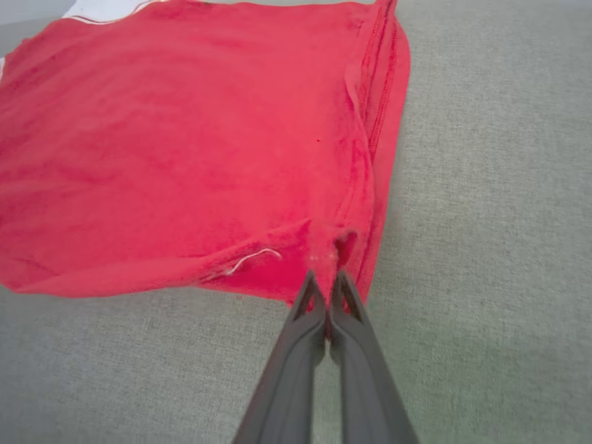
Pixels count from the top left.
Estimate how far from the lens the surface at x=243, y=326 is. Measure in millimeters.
about 183 mm
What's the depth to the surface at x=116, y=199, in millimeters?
about 228 mm
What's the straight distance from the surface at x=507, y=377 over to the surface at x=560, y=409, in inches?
about 1.1 in
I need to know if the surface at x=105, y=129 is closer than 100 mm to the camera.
no
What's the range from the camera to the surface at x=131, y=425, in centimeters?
about 17.9 cm
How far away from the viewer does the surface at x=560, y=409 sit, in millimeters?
about 133 mm
